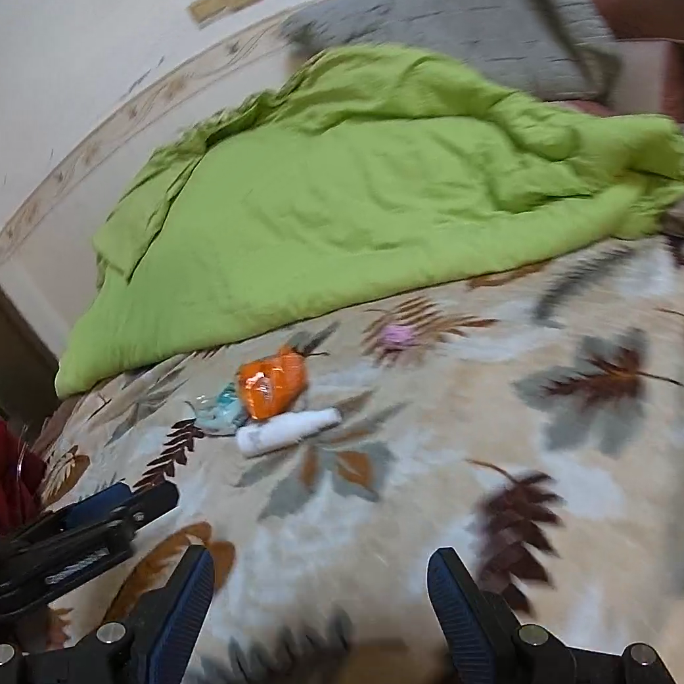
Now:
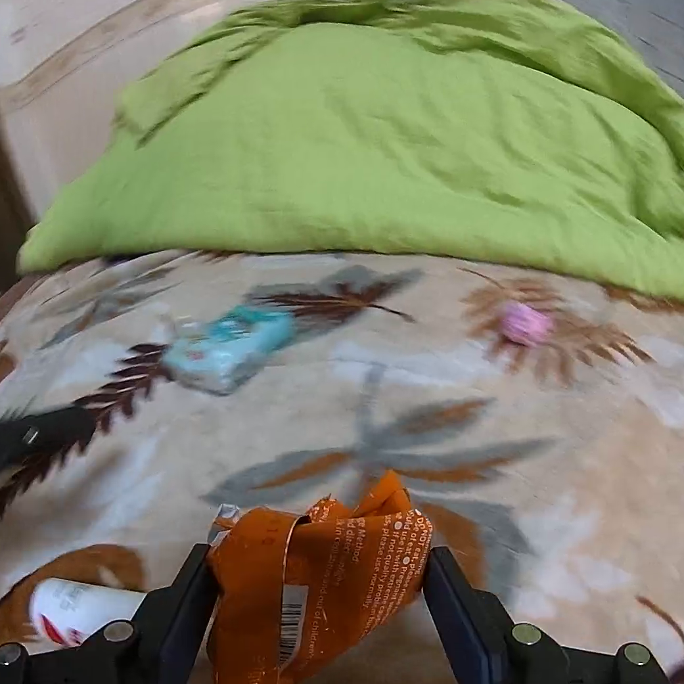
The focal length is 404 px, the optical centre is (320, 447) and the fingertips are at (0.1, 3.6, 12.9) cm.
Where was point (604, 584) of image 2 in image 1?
[441, 460]
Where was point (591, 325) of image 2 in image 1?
[446, 318]
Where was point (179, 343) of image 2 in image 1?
[200, 413]
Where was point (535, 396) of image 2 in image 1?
[400, 379]
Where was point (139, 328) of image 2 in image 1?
[174, 412]
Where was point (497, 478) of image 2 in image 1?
[377, 429]
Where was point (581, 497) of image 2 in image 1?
[422, 425]
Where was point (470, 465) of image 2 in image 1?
[362, 427]
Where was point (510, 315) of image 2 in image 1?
[387, 334]
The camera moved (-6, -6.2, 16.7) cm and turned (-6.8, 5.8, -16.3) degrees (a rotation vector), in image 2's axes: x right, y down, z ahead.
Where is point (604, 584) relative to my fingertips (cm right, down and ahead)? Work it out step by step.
Same point in image 1: (441, 460)
Lens distortion: too large to triangulate
Depth by eye ≈ 13.0 cm
Right of the camera ≈ 11.8 cm
Down from the camera ≈ 5.7 cm
From the fingertips = (right, down, depth) - fingertips = (11.8, 5.7, 13.0) - (0.1, 3.6, 12.9) = (11.7, 2.1, 0.1) cm
Is that point where the fingertips would close? no
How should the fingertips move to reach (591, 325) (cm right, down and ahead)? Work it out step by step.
Same point in image 1: (446, 318)
Lens distortion: too large to triangulate
Depth by eye ≈ 24.0 cm
Right of the camera ≈ 20.0 cm
Down from the camera ≈ -9.1 cm
From the fingertips = (right, down, depth) - fingertips = (20.0, -9.1, 24.0) - (0.1, 3.6, 12.9) = (19.9, -12.7, 11.1) cm
Is that point where the fingertips would close? no
